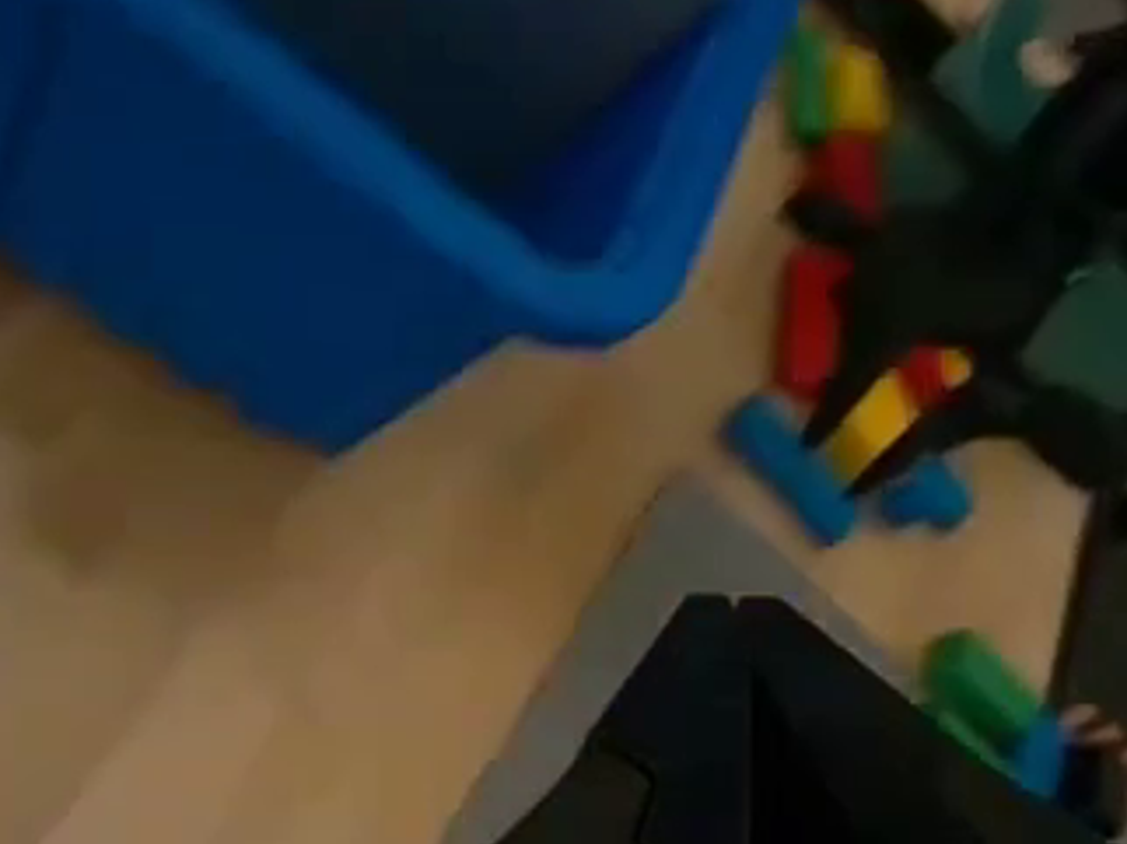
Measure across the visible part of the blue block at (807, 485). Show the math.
True size ≈ 9.0 cm
Endpoints: (740, 412), (849, 530)
Size in pixels = √((849 - 740)² + (530 - 412)²) = 161 px
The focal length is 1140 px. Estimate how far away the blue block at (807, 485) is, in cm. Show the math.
Distance = focal length × true size / size in pixels = 1140 × 9.0 / 161 = 63.7 cm
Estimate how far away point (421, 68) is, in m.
0.502
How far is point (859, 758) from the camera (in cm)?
7.1
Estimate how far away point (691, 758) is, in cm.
7.1
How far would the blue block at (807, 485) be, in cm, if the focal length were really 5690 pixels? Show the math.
Distance = focal length × true size / size in pixels = 5690 × 9.0 / 161 = 318.1 cm
